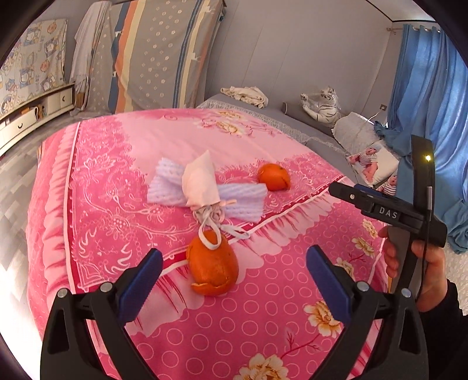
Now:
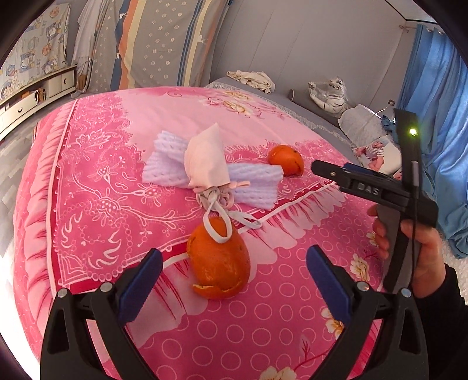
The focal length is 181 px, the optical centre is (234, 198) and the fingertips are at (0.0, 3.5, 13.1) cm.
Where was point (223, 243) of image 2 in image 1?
[214, 249]
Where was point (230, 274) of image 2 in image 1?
[220, 274]
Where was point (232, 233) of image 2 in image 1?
[222, 241]
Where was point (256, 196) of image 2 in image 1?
[244, 211]
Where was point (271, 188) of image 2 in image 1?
[258, 204]
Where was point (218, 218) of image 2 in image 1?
[211, 230]
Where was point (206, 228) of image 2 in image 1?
[201, 238]
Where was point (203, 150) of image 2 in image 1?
[197, 176]
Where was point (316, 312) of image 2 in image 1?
[299, 308]
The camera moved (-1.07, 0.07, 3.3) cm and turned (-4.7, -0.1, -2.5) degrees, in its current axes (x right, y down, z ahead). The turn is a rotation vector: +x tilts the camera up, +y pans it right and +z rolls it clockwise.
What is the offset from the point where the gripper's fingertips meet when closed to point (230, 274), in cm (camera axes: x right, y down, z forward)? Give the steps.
Match in image 1: (220, 274)
Lens distortion: too large to triangulate
Depth ≈ 11.1 cm
Right of the camera ≈ -0.3 cm
Down from the camera ≈ 5.0 cm
From the fingertips = (right, down, depth) − fingertips = (-0.3, 5.0, 11.1) − (0.0, 3.5, 13.1) = (-0.3, 1.5, -2.0) cm
Would closing now pinch that exact spot? yes
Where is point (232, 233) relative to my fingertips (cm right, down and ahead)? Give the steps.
Match in image 1: (222, 241)
Lens distortion: small
Without the rotation = (222, 241) rotated by (4.7, 0.1, 2.5) degrees = (221, 225)
Shift in x = 221 − 232 = -11 px
Pixels from centre = 221 − 234 = -13 px
Depth = (focal length × move right − pixels from centre × move ahead) / shift = (181 × (-1.07) − (-13) × 3.3) / (-11) = (-193.67 − (-42.9)) / (-11) = -150.77 / (-11) = 13.7 cm
Right of the camera = (x − centre x) × depth / focal length = (232 − 234) × 13.7 / 181 = -0.2 cm
Down from the camera = (y − centre y) × depth / focal length = (233 − 198) × 13.7 / 181 = 2.6 cm
From the fingertips = (right, down, depth) − fingertips = (-0.2, 2.6, 13.7) − (0.0, 3.5, 13.1) = (-0.2, -0.9, 0.6) cm
Would closing now pinch that exact spot? maybe
